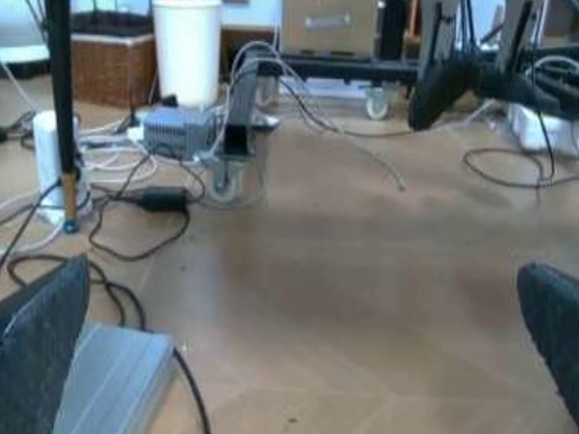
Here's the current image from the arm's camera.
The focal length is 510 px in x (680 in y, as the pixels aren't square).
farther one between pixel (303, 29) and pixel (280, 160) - Pixel (303, 29).
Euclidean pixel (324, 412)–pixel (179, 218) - 0.57 m.
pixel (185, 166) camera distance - 1.37 m.
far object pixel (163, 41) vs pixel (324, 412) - Pixel (163, 41).
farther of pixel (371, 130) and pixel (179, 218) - Pixel (371, 130).
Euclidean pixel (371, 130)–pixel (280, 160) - 0.42 m.
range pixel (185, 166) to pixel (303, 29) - 0.86 m.
